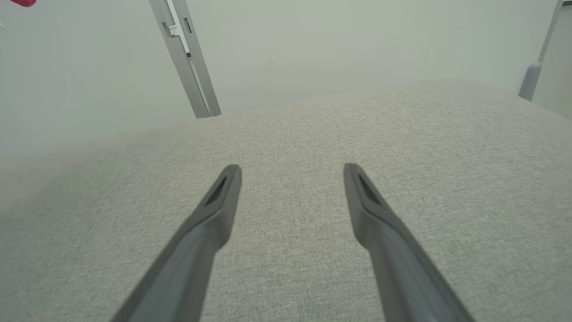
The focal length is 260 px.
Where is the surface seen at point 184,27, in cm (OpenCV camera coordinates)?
(-24.9, -32.6, 60.6)

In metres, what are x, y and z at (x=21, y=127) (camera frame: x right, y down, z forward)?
(-0.791, -0.100, 0.717)

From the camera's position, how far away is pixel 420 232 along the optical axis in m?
0.192

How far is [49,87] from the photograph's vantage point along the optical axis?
659mm

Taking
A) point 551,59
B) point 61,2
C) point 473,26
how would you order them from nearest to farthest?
point 61,2 < point 473,26 < point 551,59

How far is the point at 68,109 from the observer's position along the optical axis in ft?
2.292

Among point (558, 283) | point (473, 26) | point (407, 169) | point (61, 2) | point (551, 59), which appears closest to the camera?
point (558, 283)

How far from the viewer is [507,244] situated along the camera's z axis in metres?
0.176

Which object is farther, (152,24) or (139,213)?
(152,24)

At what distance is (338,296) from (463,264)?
8.6cm

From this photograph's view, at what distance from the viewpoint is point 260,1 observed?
583mm

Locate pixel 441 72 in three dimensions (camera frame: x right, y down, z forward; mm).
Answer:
(438, -248, 708)

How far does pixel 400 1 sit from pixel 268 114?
48.3 cm

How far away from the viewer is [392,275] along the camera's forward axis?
6.6 centimetres

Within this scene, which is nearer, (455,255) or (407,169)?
(455,255)

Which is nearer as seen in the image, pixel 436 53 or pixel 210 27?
pixel 210 27

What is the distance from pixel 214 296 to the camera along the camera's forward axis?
0.578 feet

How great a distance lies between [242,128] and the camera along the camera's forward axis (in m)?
0.366

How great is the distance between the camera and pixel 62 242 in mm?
232

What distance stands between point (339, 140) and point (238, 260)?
0.177 m

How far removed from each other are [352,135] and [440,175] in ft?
0.339

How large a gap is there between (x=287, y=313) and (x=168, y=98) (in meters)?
0.686

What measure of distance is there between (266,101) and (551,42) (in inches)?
32.38
